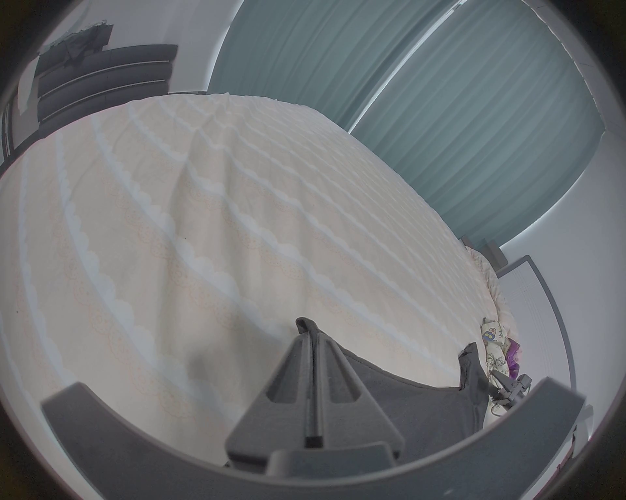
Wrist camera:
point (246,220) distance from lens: 0.181 metres.
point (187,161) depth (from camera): 0.175 metres.
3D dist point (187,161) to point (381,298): 0.324 metres.
